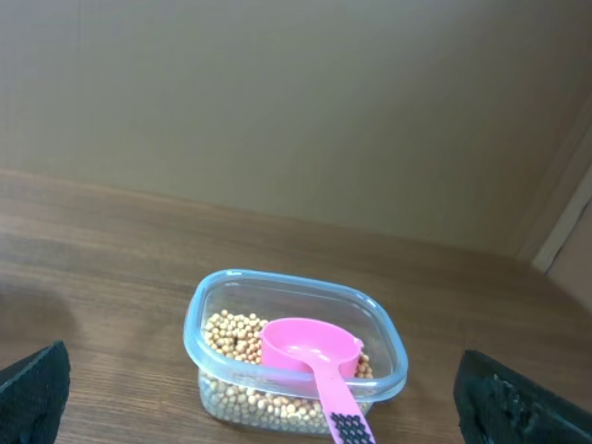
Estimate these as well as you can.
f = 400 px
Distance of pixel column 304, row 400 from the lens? 27.6 cm.
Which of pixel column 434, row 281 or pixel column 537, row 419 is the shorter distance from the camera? Pixel column 537, row 419.
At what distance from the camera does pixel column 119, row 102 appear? 54.6 cm.
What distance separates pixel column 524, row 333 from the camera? 51.0 cm.
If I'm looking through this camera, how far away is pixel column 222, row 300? 33.4 cm.
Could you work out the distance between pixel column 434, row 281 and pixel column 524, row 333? 12.0 cm.
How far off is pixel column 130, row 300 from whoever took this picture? 38.0 cm.
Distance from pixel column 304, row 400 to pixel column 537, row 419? 22.6 cm.
